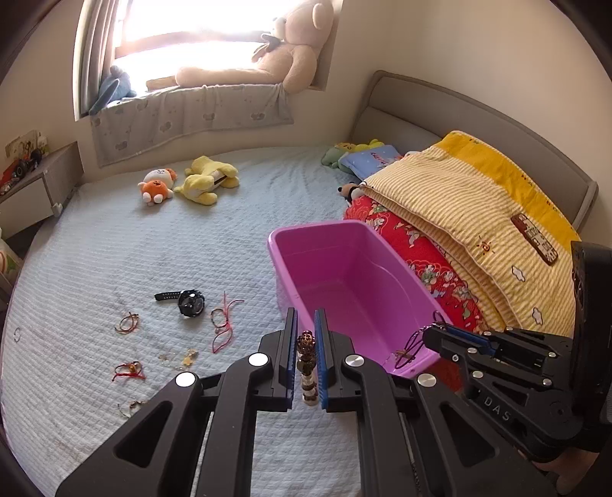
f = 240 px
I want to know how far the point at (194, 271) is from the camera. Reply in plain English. Somewhere near 57.7 cm.
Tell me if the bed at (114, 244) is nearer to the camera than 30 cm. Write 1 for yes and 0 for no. 0
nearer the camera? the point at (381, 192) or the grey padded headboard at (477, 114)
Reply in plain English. The closer one is the point at (381, 192).
